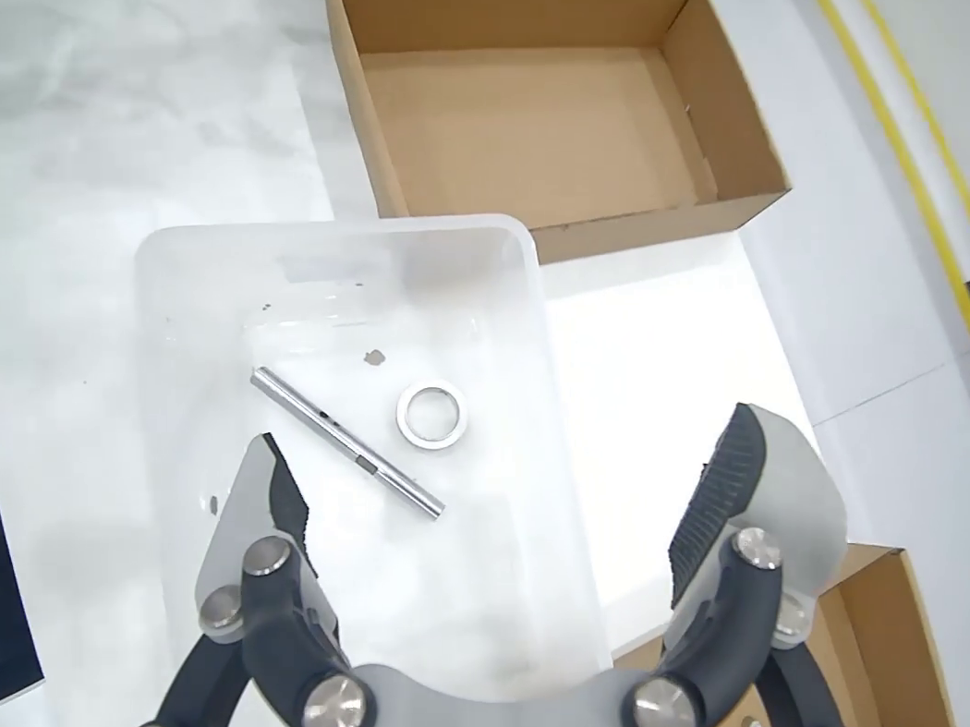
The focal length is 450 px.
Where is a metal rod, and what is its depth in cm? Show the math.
Pixel: (282, 393)
Edges: (253, 371), (439, 513)
Span in pixels = sqrt((439 - 253)^2 + (513 - 371)^2) = 234 px
True span: about 15.4 cm
Distance from the camera = focal length * true span / span in pixels = 450 * 15.4 / 234 = 29.6 cm
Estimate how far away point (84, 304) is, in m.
0.28
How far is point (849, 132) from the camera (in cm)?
138.4
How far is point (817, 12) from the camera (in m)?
1.46
